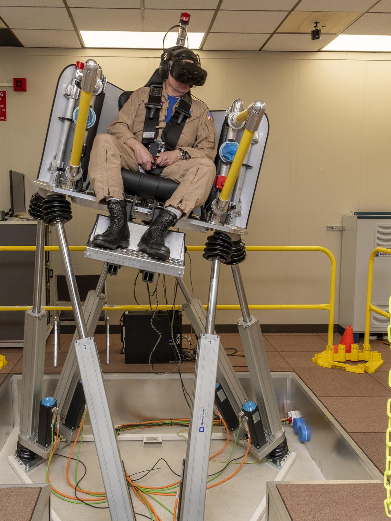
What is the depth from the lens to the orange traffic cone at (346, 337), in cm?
435.9
